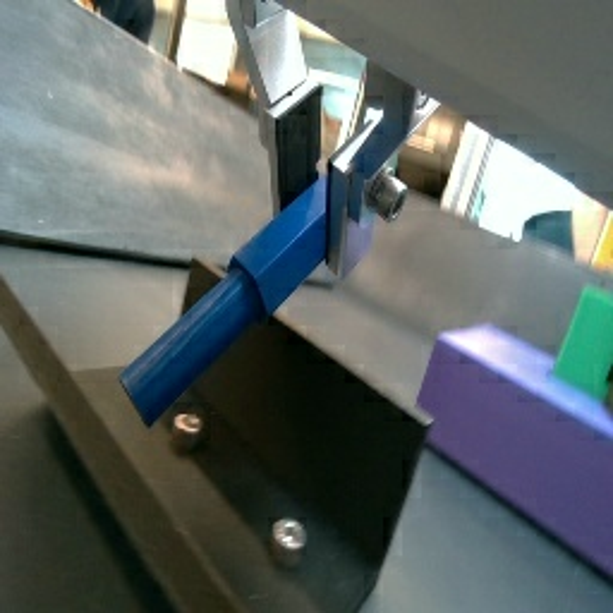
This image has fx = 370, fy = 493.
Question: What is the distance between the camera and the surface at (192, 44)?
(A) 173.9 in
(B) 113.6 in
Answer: B

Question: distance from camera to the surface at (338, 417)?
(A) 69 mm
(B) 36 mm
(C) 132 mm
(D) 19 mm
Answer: C

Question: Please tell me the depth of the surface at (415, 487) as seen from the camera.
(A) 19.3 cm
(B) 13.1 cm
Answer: A

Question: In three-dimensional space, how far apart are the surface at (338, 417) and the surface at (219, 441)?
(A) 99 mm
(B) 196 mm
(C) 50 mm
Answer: C

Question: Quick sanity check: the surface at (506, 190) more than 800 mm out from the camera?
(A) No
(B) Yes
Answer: B

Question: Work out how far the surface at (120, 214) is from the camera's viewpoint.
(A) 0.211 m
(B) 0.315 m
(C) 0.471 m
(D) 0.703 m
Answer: B

